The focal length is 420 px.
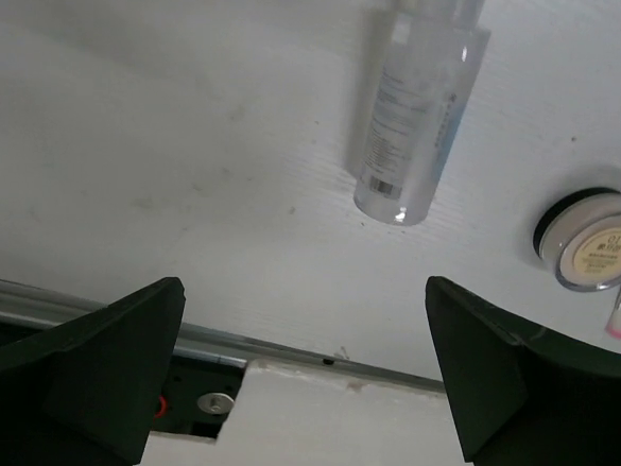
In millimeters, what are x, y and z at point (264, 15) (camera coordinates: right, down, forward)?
(-21, -98, 188)

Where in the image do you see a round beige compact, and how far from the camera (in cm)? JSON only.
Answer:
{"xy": [594, 246], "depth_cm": 24.0}

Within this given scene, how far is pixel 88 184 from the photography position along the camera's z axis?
23.3cm

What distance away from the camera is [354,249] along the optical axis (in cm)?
26.7

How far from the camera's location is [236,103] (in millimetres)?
210

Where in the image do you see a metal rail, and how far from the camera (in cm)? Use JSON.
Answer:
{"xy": [294, 350], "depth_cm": 32.3}

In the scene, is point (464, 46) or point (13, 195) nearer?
point (464, 46)

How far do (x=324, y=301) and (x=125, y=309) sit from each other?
196 mm

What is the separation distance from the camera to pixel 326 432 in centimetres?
38.5

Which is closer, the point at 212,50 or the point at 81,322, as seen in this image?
the point at 81,322

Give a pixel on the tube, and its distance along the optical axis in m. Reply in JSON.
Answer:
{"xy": [420, 114], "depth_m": 0.185}

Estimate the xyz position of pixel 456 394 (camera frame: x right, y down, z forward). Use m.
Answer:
(0.040, 0.045, 0.113)

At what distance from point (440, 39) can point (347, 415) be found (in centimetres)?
31.2

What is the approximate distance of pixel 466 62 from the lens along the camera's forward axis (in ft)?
0.636

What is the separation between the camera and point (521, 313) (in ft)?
1.010

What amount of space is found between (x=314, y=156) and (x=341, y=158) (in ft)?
0.048

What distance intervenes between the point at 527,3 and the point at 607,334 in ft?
0.886

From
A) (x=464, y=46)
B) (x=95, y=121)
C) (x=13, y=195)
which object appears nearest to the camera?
(x=464, y=46)

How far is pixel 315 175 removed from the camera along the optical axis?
23.5 centimetres

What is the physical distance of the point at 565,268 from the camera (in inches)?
9.76
